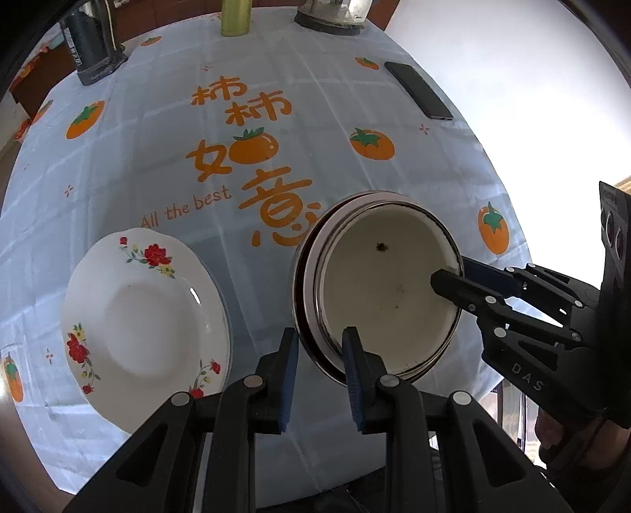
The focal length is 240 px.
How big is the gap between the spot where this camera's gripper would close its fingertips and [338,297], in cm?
4.0

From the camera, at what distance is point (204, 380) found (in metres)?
0.158

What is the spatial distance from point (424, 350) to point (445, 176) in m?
0.265

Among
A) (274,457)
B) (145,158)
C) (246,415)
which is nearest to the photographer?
(246,415)

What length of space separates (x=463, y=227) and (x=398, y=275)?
18.7cm

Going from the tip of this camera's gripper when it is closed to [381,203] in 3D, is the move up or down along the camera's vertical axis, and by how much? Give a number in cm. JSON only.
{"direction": "up", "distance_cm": 7.6}

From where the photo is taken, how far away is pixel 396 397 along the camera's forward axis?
0.219 ft

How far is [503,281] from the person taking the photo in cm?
13.6

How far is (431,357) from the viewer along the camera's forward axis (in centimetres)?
14.6

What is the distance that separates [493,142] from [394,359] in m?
1.163

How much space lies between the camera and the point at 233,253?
0.708 ft

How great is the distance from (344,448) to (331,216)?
0.226 m

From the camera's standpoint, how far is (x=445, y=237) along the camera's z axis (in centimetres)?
15.2

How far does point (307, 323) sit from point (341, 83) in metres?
0.367

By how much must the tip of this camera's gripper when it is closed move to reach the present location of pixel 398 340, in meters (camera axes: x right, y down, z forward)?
(0.058, 0.014, 0.031)

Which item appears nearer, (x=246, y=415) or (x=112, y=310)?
(x=246, y=415)

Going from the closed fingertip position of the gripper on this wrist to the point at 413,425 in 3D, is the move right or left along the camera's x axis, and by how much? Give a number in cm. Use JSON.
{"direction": "right", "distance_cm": 2.7}

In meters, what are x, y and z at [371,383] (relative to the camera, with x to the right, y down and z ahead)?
(0.019, 0.039, 0.077)

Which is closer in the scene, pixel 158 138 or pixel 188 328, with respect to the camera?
pixel 188 328

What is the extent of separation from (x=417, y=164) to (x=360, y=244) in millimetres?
202

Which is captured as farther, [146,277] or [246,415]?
[146,277]

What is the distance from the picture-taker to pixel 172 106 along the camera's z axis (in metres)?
0.231

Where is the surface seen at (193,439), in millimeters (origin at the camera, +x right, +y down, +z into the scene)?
(-39, 53, 55)

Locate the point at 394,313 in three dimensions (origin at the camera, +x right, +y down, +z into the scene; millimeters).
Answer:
(56, 31, 171)

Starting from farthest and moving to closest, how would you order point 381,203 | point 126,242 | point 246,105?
point 246,105, point 126,242, point 381,203

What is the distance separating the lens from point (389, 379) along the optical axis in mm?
76

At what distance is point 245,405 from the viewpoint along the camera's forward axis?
6.4cm
